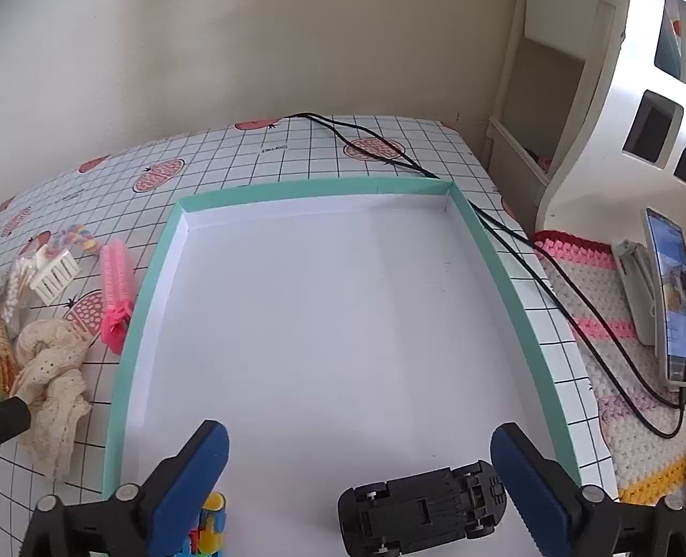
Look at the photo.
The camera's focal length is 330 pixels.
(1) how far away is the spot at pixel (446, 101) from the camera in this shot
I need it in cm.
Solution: 45.9 cm
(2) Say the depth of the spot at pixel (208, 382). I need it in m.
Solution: 0.172 m
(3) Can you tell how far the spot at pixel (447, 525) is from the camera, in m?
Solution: 0.102 m
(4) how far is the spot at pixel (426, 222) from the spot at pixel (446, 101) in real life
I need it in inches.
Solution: 12.8 in
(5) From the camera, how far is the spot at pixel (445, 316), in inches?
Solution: 8.0 in
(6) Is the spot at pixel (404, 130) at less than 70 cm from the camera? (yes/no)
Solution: Yes
